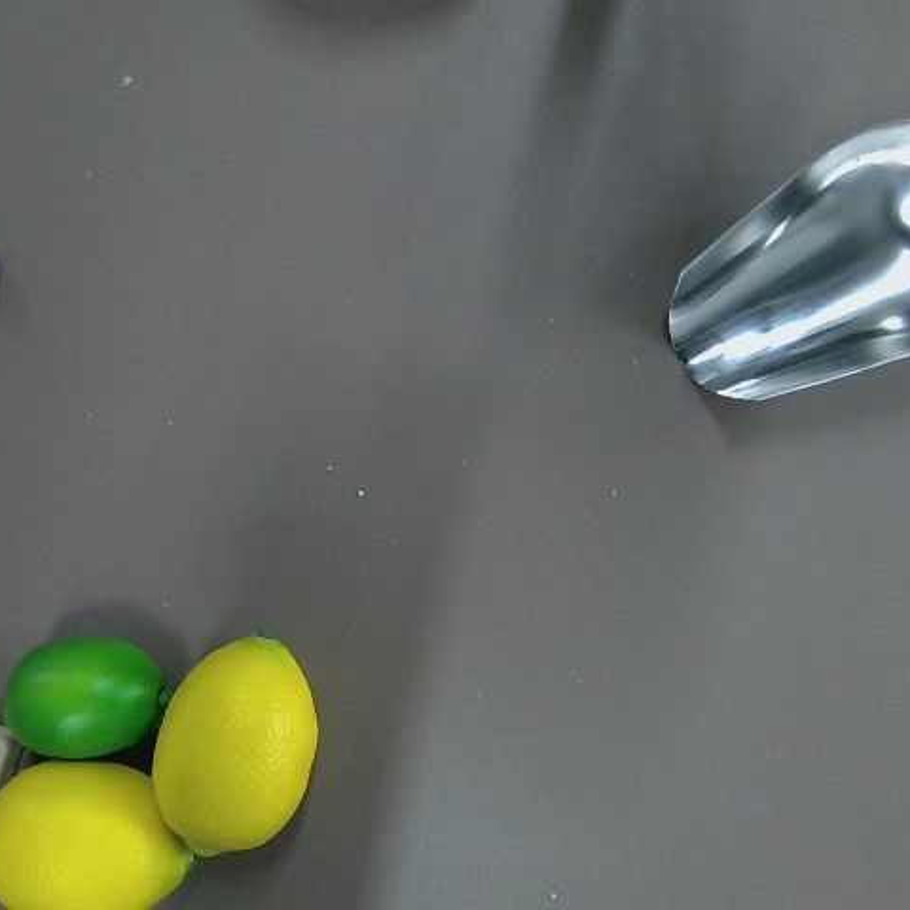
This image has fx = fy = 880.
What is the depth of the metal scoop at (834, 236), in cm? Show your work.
Real span ≈ 9.4 cm
Edge pixels: (810, 164), (877, 364)
Span in the image = √((877 - 810)² + (364 - 164)²) = 211 px
Depth = focal length · real span / span in the image = 880 · 9.4 / 211 = 39.2 cm
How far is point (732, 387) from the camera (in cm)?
39.8
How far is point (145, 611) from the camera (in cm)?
42.2
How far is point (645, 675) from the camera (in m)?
0.398
